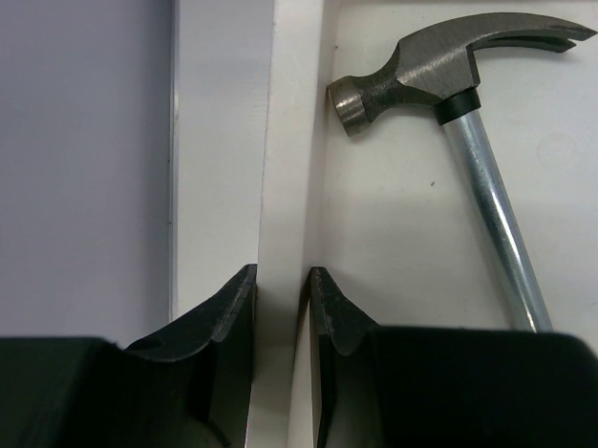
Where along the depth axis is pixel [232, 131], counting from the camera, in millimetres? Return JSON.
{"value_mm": 398}

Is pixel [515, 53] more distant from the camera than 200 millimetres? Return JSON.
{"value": false}

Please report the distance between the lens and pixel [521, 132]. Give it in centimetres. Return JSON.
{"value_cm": 13}

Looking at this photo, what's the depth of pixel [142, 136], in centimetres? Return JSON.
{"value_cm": 40}

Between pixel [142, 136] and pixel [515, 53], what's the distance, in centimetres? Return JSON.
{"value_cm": 36}

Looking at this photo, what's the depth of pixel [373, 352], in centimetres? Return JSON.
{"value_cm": 4}

